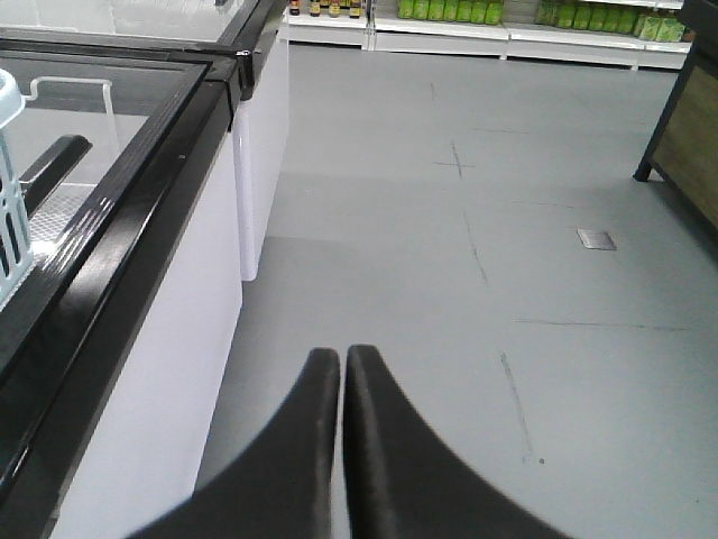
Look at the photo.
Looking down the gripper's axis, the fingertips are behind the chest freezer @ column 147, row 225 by 38.3 centimeters.
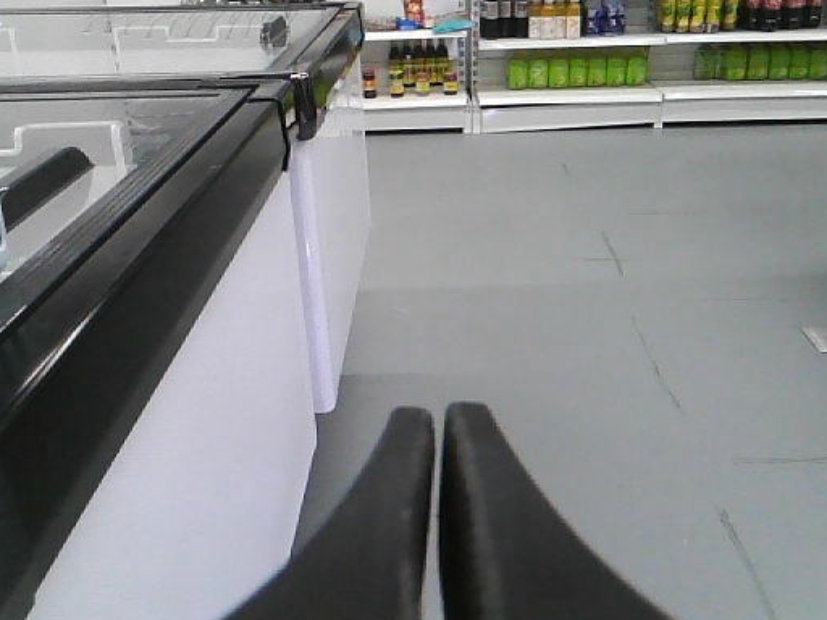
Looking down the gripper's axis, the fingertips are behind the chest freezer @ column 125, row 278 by 31.0 centimeters.
